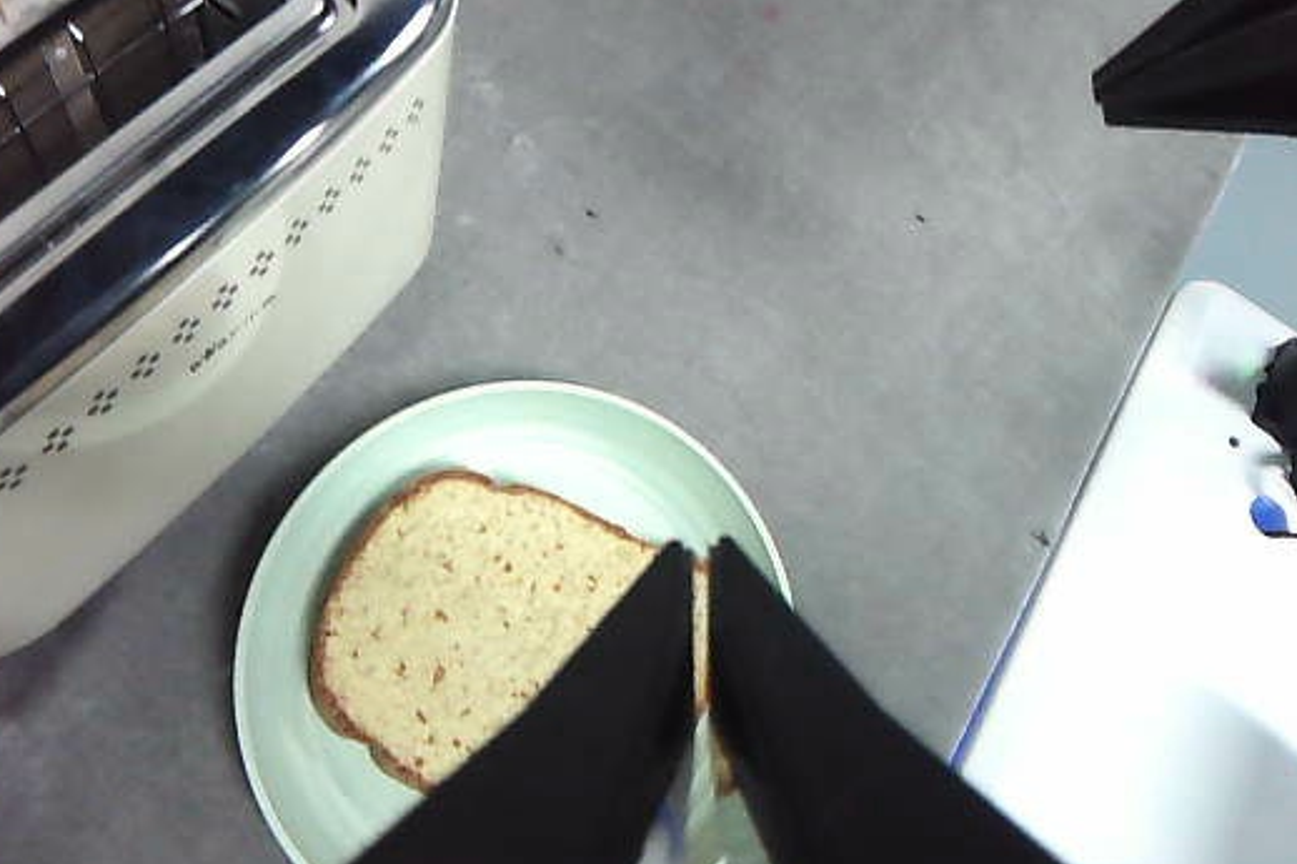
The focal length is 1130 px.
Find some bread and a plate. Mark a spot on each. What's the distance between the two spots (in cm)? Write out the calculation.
Bread: pixel (474, 584), depth ≈ 43.1 cm
Plate: pixel (579, 444), depth ≈ 47.1 cm
Difference across the image ≈ 5.9 cm
Depth difference = 47.1 - 43.1 = 4.0 cm
Distance = √(difference across the image² + depth difference²) = √(5.9² + 4.0²) = 7.1 cm
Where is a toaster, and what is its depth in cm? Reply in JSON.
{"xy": [164, 184], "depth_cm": 28.2}
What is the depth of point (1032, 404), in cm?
54.2
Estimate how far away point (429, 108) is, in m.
0.359
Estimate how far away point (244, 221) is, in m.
0.293
